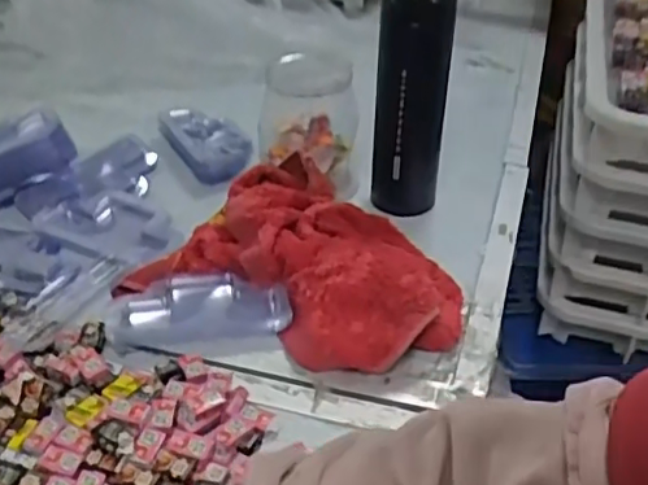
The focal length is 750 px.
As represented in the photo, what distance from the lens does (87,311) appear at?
59.7cm

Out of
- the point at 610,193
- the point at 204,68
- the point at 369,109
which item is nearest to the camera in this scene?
the point at 369,109

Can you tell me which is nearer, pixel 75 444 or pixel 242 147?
pixel 75 444

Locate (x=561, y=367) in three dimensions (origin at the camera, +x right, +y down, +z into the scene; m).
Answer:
(0.277, 0.146, 0.878)

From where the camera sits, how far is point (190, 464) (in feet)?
1.553

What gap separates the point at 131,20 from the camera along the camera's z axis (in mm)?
980

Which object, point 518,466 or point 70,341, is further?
point 70,341

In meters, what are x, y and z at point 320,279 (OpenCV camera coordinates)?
(-0.003, 0.028, 0.569)

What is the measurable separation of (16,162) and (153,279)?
0.225 m

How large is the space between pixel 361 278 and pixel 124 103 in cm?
46.7

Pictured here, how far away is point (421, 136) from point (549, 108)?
0.614 m

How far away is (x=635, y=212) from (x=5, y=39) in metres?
0.804

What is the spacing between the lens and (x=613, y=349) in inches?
34.80

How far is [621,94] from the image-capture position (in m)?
0.797

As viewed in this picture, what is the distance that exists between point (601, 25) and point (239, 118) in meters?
0.486

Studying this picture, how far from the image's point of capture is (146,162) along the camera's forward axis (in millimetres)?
747

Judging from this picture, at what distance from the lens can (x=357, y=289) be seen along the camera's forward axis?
1.821ft

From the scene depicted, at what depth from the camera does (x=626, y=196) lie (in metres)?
0.759

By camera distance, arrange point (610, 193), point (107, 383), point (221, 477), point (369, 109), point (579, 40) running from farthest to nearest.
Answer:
point (579, 40), point (610, 193), point (369, 109), point (107, 383), point (221, 477)

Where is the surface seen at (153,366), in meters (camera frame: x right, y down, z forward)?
(-0.127, 0.093, 0.557)

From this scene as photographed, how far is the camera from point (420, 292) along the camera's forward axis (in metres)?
0.553

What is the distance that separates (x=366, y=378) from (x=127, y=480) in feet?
0.590

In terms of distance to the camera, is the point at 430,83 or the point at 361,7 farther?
the point at 361,7
